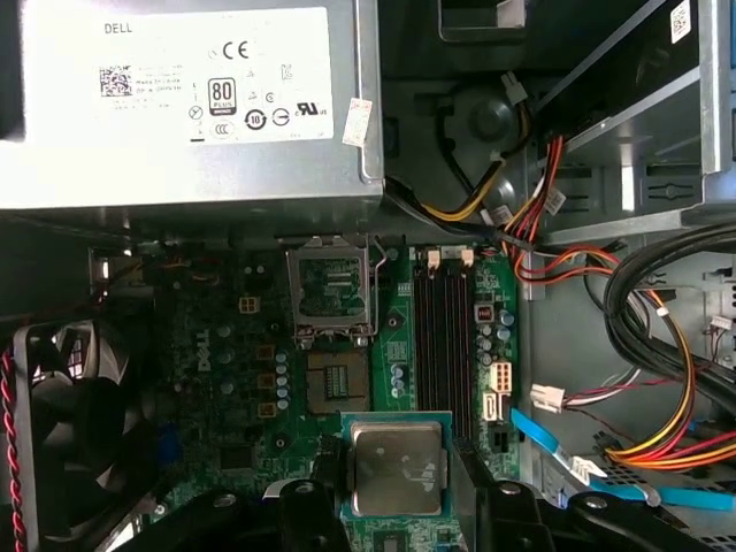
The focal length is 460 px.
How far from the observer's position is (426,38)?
23.6 centimetres

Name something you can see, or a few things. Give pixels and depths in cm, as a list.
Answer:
- socket (336, 380): 29.1 cm
- cpu (397, 466): 15.3 cm

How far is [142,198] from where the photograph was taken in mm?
147

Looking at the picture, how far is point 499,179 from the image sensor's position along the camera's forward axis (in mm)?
302

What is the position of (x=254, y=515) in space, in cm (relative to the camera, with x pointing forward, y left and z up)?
(10.2, 2.6, -5.3)

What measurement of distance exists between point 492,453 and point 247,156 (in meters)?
0.243

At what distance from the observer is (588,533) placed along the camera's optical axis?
0.327 ft

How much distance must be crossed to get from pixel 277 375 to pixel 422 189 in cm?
15.3

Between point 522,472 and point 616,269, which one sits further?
point 522,472

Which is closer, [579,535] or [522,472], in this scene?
[579,535]

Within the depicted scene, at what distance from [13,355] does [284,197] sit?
101 millimetres

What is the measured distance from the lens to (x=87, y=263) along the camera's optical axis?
0.794 ft

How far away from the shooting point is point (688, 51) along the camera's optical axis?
0.160m

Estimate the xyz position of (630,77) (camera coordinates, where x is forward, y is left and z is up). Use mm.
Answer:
(194, -113, 88)

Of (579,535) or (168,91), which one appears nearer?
(579,535)

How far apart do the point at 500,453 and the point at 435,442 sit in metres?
0.165

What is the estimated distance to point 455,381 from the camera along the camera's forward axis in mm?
289

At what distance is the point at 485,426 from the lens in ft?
0.968
